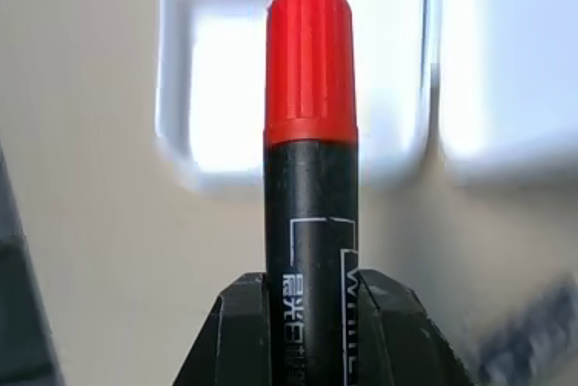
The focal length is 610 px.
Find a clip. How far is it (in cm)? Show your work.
Location: (535, 332)
Opposite edges: (518, 309), (562, 368)
Apparent size = √((562 - 518)² + (368 - 309)²) = 74 px
Physical size ≈ 2.3 cm
Depth = focal length · physical size / apparent size = 610 · 2.3 / 74 = 19.0 cm
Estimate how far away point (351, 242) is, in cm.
11.6
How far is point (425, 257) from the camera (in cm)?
19.8
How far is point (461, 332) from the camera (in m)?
0.196
